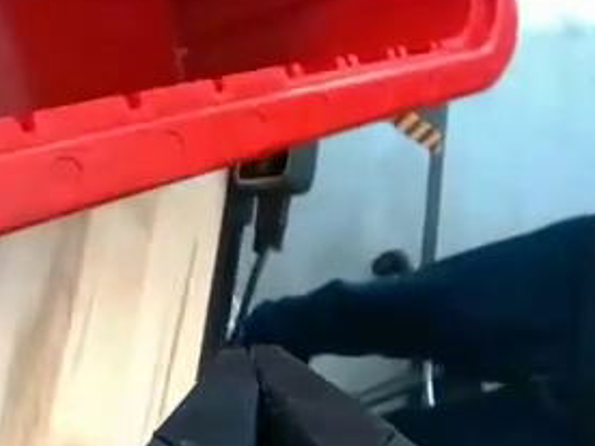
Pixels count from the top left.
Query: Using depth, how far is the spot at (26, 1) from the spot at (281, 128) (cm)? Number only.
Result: 22.5
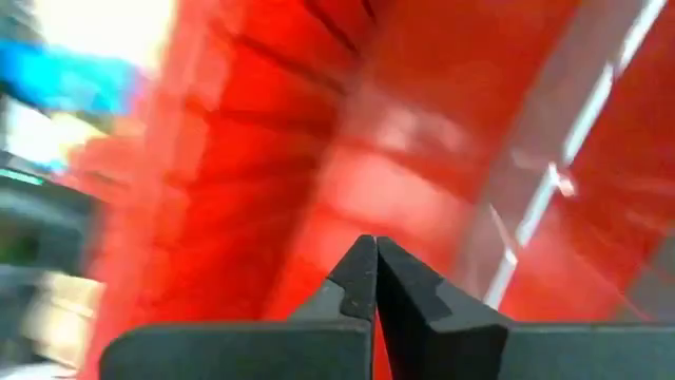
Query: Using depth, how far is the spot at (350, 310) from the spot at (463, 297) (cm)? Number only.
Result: 2.3
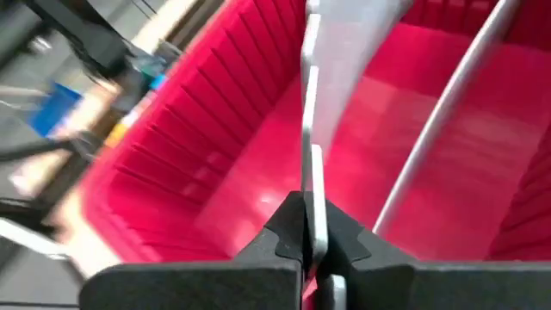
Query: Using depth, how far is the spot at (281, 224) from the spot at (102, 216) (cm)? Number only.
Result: 24.1
